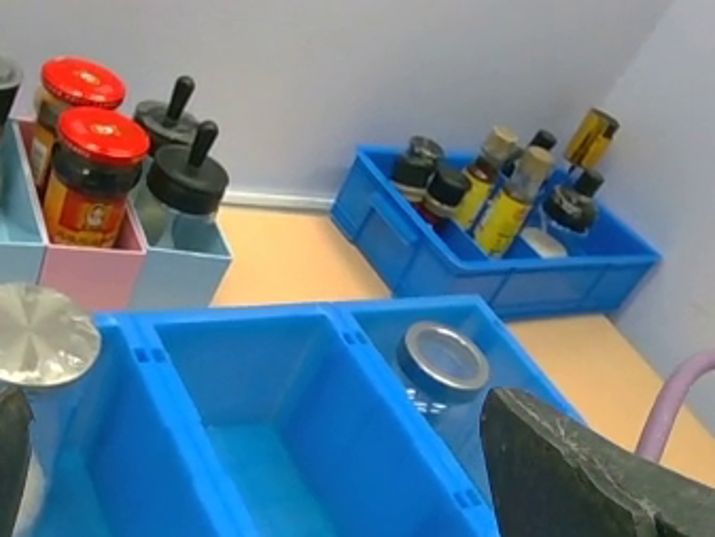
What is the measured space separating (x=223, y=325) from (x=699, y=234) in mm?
627

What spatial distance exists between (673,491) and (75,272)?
0.54 m

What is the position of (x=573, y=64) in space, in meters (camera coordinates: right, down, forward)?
(0.240, -0.227, 0.963)

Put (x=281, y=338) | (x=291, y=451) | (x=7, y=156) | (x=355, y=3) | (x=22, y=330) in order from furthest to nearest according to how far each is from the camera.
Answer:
1. (x=355, y=3)
2. (x=7, y=156)
3. (x=291, y=451)
4. (x=281, y=338)
5. (x=22, y=330)

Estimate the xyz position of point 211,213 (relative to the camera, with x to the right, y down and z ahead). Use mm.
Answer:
(-114, -42, 641)

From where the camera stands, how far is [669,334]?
0.96 metres

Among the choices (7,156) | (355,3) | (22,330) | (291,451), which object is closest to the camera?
(22,330)

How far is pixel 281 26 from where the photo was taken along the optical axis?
759 mm

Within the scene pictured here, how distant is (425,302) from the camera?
24.91 inches

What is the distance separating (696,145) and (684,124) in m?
0.03

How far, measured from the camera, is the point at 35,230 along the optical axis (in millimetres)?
580

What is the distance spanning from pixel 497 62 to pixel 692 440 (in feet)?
1.44

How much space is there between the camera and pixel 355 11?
786 mm

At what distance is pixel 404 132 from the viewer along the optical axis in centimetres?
91.2

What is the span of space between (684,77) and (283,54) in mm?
465

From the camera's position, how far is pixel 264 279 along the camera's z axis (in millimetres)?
762

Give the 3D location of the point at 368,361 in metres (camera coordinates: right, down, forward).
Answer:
(0.006, 0.062, 0.547)

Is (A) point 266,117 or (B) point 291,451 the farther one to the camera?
(A) point 266,117

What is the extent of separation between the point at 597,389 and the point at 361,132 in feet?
1.17

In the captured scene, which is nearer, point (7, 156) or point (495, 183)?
point (7, 156)

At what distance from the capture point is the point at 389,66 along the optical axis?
847 mm

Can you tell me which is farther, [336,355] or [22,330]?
[336,355]

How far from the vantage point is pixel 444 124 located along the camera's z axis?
3.059 ft
